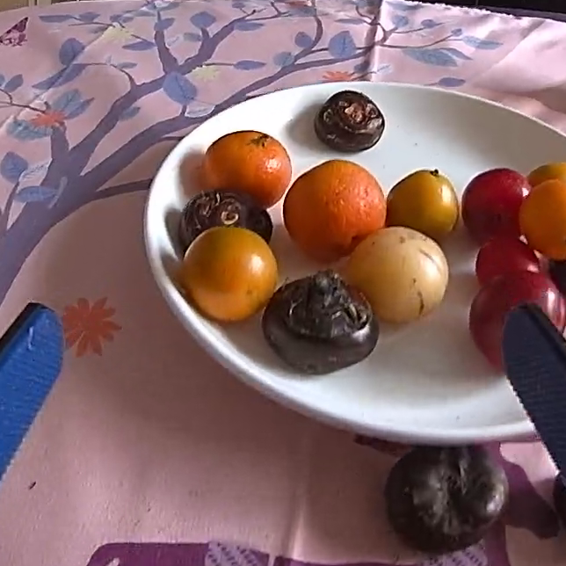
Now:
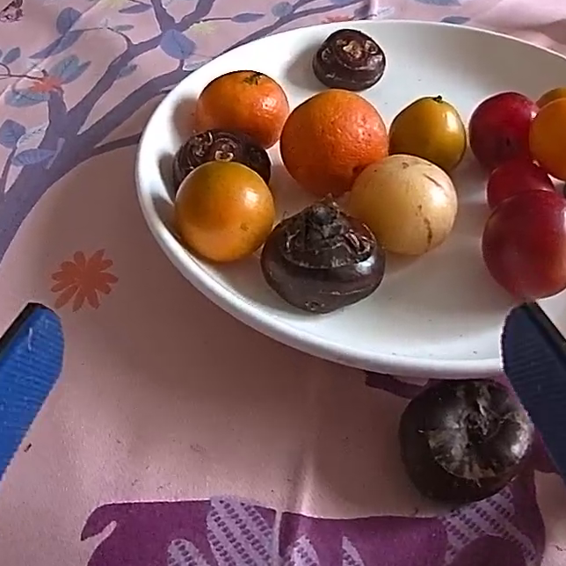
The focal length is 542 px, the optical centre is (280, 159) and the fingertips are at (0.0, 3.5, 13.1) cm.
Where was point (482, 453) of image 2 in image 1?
[461, 510]
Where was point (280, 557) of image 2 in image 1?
out of view
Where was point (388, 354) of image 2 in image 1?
[376, 418]
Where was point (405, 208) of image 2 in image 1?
[400, 281]
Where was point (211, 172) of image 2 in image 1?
[219, 237]
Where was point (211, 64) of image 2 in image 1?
[216, 118]
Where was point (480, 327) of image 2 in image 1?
[463, 394]
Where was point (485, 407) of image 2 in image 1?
[465, 468]
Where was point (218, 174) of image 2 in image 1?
[226, 240]
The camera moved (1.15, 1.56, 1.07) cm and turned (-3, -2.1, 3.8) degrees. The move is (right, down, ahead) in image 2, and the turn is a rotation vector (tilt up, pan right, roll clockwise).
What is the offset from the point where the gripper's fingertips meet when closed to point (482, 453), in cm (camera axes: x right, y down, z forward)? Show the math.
In image 1: (461, 510)
Lens distortion: too large to triangulate
Depth ~ 13.2 cm
Right of the camera ~ 5.9 cm
Down from the camera ~ 8.5 cm
Offset = (right, down, depth) - fingertips = (5.9, 8.5, 13.2) - (0.0, 3.5, 13.1) = (5.9, 5.0, 0.1) cm
Is that point where the fingertips would close? no
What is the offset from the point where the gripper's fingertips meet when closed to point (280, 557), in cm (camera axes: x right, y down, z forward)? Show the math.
In image 1: out of view, so can't triangulate
Depth ~ 12.8 cm
Right of the camera ~ 0.0 cm
Down from the camera ~ 11.8 cm
Offset = (right, down, depth) - fingertips = (0.0, 11.8, 12.8) - (0.0, 3.5, 13.1) = (0.0, 8.3, -0.3) cm
Is that point where the fingertips would close? no
